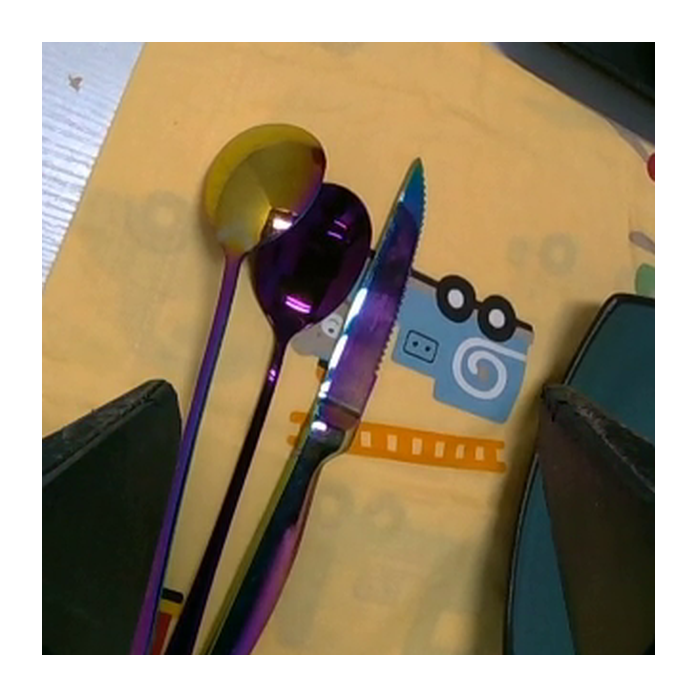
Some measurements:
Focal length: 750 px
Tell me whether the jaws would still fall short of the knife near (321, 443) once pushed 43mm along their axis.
Yes.
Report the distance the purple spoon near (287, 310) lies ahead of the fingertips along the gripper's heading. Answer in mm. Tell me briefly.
Roughly 86mm ahead of the tips.
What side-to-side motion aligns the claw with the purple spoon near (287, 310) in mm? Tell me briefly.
It's 29mm to the left.
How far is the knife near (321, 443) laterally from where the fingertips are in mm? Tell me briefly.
18mm to the left, approximately.
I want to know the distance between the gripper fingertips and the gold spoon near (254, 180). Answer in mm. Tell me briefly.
It's 132mm.
